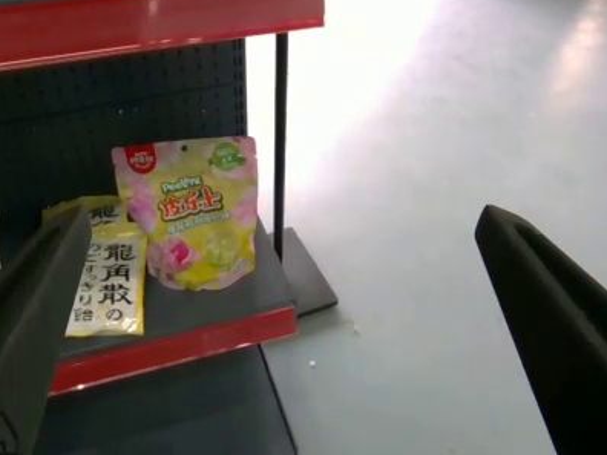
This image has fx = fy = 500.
In camera coordinates, the spot at pixel (471, 369) has a depth of 126 cm.
The z-distance from the camera to the spot at pixel (8, 120) is 67 cm.
Along the camera's viewing axis, the spot at pixel (462, 406) is 119 cm out.
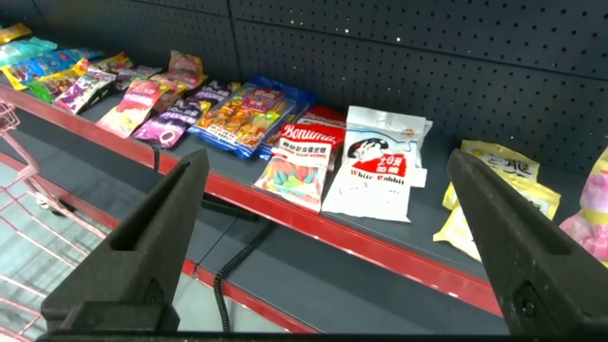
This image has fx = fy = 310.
In camera coordinates, the spot at pixel (90, 46) has a depth of 103 cm.
The z-distance from the camera to the spot at pixel (342, 281) is 85 cm.
Along the camera's viewing axis, the spot at pixel (381, 238) is 49 cm out.
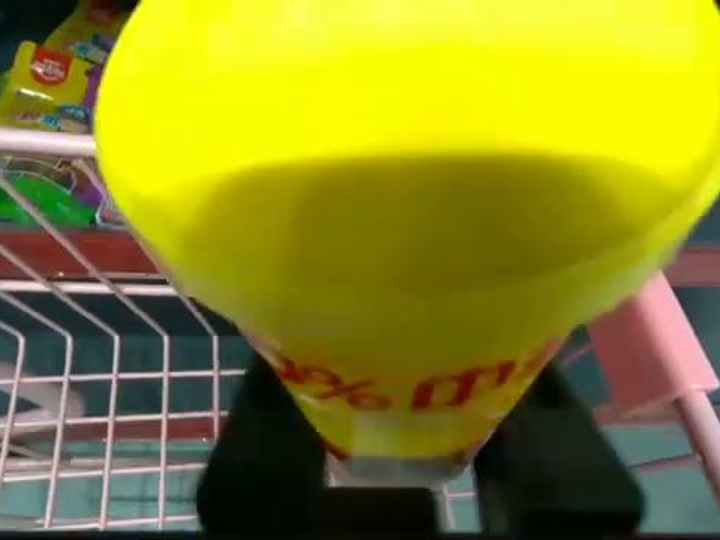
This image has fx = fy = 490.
In camera coordinates, the spot at pixel (659, 372) has a depth of 14 cm.
The z-distance from the camera to the spot at pixel (626, 363) is 15 cm.
Along the camera's viewing axis, the spot at pixel (638, 404) is 14 cm out.
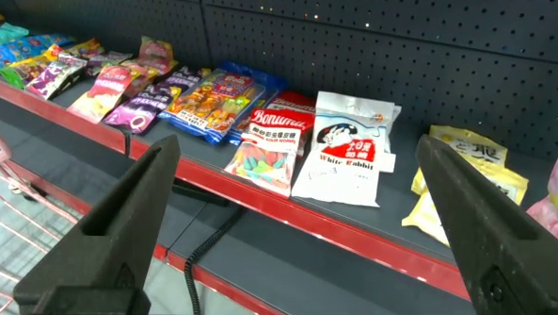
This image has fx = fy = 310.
In camera coordinates, the spot at pixel (92, 177) has a depth of 108 cm.
The z-distance from the camera to the spot at pixel (408, 45) is 57 cm.
Along the camera's viewing axis, the spot at pixel (355, 266) is 85 cm out.
